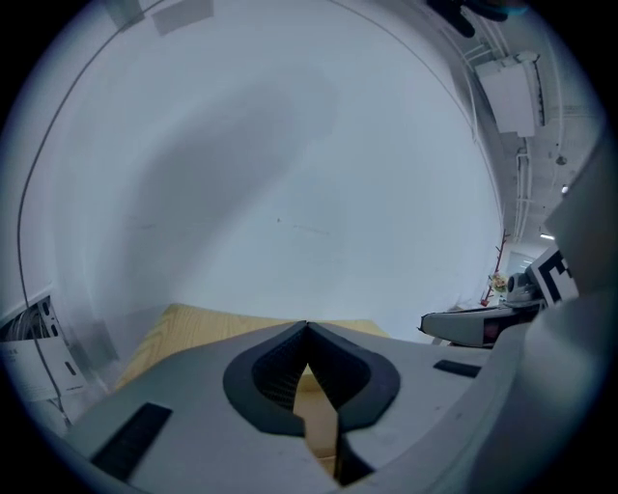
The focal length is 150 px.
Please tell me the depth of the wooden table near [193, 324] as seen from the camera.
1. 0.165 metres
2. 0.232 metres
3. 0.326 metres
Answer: 2
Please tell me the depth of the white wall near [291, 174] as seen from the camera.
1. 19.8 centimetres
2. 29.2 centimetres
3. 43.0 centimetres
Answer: 2
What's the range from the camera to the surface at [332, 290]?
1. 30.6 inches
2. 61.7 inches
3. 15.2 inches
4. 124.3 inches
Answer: 3
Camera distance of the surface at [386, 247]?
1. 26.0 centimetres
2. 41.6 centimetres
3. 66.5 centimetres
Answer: 2
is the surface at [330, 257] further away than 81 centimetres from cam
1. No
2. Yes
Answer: 1
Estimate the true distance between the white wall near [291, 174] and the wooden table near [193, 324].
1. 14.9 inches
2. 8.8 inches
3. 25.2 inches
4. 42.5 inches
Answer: 1
